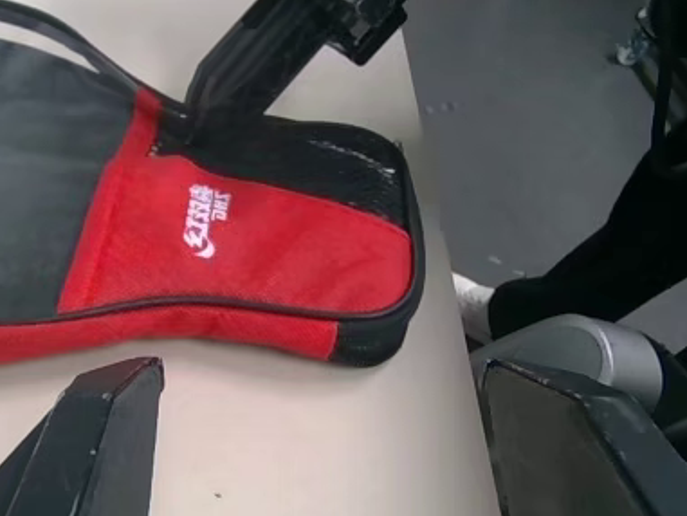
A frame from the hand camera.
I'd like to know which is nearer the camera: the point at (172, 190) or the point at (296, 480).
point at (296, 480)
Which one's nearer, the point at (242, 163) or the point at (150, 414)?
point at (150, 414)
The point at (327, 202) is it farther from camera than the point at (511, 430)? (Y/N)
Y
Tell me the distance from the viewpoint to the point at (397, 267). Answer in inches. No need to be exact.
11
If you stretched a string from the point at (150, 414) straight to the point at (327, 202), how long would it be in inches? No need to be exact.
8
